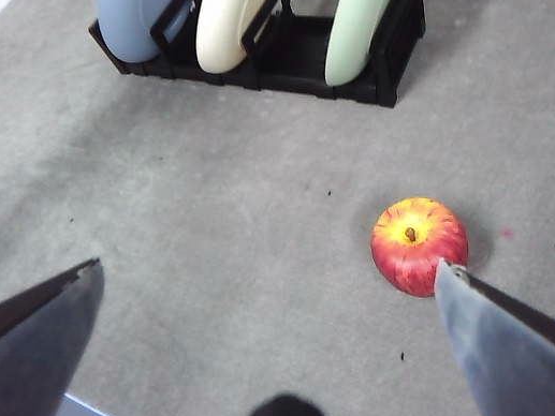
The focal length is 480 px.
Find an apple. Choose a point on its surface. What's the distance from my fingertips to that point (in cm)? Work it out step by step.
Where the fingertips would meet: at (280, 271), depth ≈ 13.4 cm
Apple: at (417, 233), depth ≈ 36.1 cm
Ahead = object depth - fingertip depth = 36.1 - 13.4 = 22.7 cm
Right of the fingertips ≈ 10.1 cm
Down from the fingertips ≈ 1.5 cm
Distance = √(ahead² + right² + down²) = √(22.7² + 10.1² + 1.5²) = 24.9 cm
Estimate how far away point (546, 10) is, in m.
0.516
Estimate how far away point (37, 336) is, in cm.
9.3
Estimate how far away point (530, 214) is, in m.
0.401
